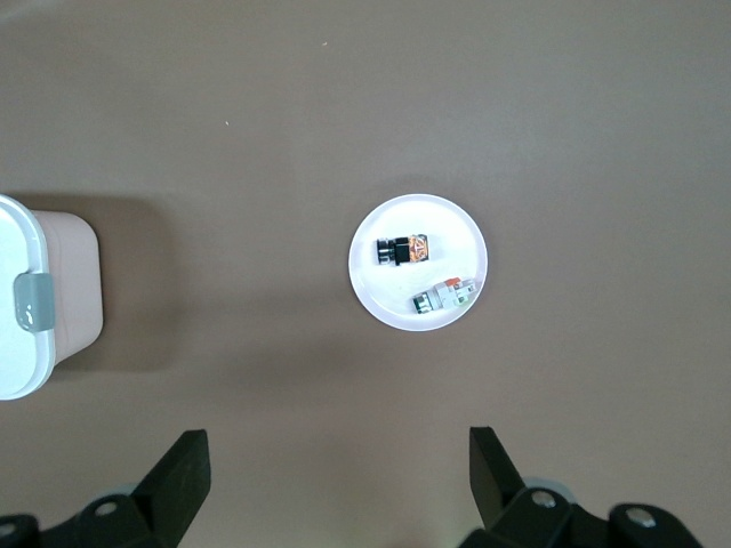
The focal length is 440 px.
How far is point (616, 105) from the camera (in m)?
0.564
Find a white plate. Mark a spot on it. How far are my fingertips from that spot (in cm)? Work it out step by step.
Where the fingertips would meet: pixel (339, 436), depth ≈ 16.4 cm
White plate: pixel (386, 288), depth ≈ 61.1 cm
Forward = object depth - fingertip depth = 61.1 - 16.4 = 44.7 cm
Right of the fingertips ≈ 3.6 cm
Down from the fingertips ≈ -4.3 cm
Distance = sqrt(forward^2 + right^2 + down^2) = sqrt(44.7^2 + 3.6^2 + (-4.3)^2) = 45.1 cm
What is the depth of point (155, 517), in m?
0.114
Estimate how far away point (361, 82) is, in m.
0.580
